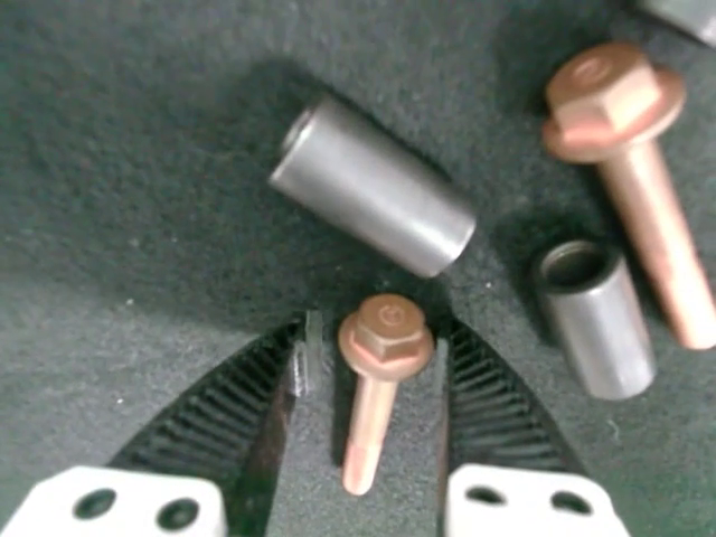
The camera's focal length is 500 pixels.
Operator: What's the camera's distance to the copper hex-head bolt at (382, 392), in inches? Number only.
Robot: 4.7
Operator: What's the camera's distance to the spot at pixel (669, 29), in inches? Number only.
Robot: 3.1
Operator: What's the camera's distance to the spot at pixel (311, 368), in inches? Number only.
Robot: 4.6
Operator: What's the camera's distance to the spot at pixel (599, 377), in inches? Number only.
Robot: 4.2
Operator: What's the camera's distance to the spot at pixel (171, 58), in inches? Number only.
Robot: 3.2
